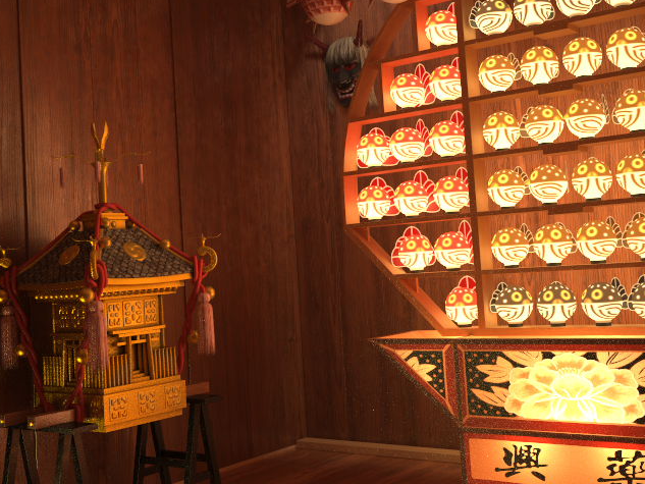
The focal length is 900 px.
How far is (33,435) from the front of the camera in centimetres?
345

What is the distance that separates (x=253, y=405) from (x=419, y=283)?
3.28 feet

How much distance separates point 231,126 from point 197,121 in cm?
24

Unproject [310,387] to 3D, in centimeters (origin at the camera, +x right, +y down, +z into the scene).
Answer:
(-6, 75, 472)

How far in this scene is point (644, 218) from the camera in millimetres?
3049

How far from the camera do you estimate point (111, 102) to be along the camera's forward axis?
383 cm

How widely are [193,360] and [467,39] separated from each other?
6.13 feet

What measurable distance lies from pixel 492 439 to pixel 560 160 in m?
1.29

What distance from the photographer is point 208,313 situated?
339cm

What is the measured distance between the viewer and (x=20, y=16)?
11.5 feet

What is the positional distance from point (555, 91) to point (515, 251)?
0.60 m

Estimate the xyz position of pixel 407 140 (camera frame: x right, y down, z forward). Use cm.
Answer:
(34, -41, 360)

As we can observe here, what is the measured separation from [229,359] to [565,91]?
2.04m

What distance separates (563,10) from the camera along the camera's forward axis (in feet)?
10.5

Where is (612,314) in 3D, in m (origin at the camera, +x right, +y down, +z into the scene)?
(1.01, 0.25, 3.13)

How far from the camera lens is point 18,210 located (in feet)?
11.3

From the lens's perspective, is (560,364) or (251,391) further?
(251,391)

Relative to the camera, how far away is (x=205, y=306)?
3394 millimetres

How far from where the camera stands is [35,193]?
3.50 m

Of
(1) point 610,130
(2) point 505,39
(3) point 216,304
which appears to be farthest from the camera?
(3) point 216,304

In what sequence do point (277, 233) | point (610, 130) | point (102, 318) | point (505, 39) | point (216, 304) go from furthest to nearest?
point (277, 233), point (216, 304), point (610, 130), point (505, 39), point (102, 318)

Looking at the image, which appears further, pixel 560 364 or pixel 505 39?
pixel 505 39

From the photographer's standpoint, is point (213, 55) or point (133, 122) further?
point (213, 55)
